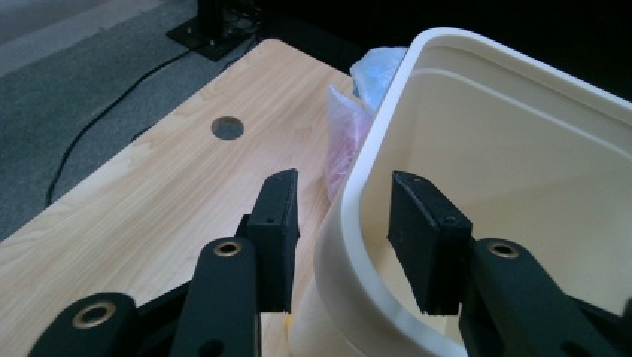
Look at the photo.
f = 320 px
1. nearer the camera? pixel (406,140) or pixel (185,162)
Pixel (406,140)
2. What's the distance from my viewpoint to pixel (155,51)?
~58.9 inches
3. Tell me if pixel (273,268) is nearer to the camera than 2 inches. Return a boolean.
False
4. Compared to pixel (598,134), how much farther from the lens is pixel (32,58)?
~44.5 inches
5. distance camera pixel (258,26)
~67.0 inches
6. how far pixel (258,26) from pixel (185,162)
~58.5 inches
